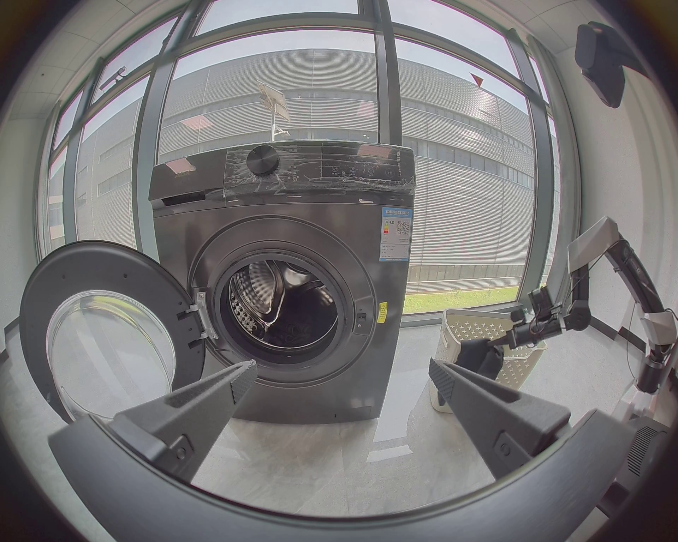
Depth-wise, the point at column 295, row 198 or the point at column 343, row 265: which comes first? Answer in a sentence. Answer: Out of the point at column 295, row 198 and the point at column 343, row 265, closest to the camera is the point at column 295, row 198.
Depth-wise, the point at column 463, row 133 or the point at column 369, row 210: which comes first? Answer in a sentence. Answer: Out of the point at column 463, row 133 and the point at column 369, row 210, closest to the camera is the point at column 369, row 210.
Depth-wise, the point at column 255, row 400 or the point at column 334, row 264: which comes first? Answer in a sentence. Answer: Out of the point at column 255, row 400 and the point at column 334, row 264, closest to the camera is the point at column 334, row 264.
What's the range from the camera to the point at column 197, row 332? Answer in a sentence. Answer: The distance between the lens and the point at column 197, row 332 is 348 millimeters.
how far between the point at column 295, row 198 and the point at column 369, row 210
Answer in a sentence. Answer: The actual distance between the point at column 295, row 198 and the point at column 369, row 210 is close to 142 millimeters.
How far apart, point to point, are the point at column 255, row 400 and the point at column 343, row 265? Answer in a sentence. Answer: The Euclidean distance from the point at column 255, row 400 to the point at column 343, row 265 measures 513 millimeters.
